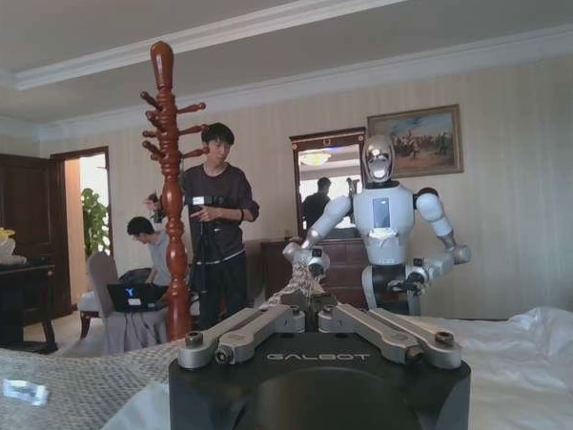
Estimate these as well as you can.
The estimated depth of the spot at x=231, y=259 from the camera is 2.4 m.
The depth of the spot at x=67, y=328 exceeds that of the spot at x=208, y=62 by 0.8 m.
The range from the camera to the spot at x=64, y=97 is 3.9 m.
